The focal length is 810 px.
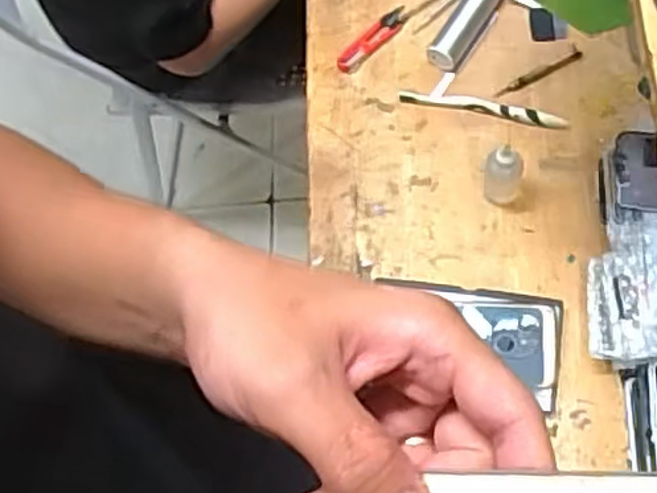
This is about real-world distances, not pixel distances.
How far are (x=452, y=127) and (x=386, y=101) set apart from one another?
7.4cm

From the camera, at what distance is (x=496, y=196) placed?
779mm

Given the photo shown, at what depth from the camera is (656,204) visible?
0.62 metres

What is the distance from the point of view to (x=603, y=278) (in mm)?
668

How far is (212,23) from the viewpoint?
0.87m

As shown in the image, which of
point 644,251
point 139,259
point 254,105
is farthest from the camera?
point 254,105

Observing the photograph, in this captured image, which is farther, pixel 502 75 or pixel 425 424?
pixel 502 75

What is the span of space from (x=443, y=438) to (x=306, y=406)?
57 millimetres

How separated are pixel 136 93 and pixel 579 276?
625 mm

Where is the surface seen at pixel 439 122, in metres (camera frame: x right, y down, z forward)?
(0.114, -0.127, 0.815)

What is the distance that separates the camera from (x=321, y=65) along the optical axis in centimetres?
84.4

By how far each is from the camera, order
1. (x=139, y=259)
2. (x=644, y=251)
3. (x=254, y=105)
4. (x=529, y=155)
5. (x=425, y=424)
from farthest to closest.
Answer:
1. (x=254, y=105)
2. (x=529, y=155)
3. (x=644, y=251)
4. (x=139, y=259)
5. (x=425, y=424)

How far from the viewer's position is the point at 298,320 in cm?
27.0

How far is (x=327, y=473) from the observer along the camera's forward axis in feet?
0.81

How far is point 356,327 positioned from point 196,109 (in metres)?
0.93

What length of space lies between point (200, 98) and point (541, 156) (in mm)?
537

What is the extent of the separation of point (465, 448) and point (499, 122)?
1.890ft

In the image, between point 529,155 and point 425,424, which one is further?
point 529,155

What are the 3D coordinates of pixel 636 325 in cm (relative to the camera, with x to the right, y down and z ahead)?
(24.8, 6.6, 62.5)

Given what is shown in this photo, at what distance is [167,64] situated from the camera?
3.010 feet

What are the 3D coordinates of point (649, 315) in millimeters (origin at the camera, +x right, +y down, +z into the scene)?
(253, 56, 609)

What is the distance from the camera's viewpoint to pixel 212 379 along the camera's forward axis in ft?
0.88

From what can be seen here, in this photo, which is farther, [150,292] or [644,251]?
[644,251]
